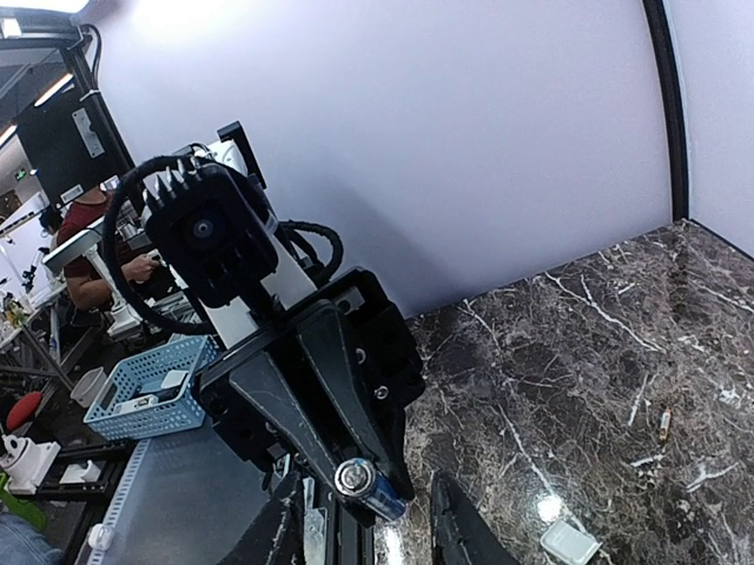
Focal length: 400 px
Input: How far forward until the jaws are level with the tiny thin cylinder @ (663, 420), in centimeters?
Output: Roughly 19.4 centimeters
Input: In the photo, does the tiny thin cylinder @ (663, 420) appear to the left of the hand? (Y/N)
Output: N
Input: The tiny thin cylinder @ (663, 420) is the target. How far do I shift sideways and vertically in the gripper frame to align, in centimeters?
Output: 34.1 centimeters right, then 21.0 centimeters down
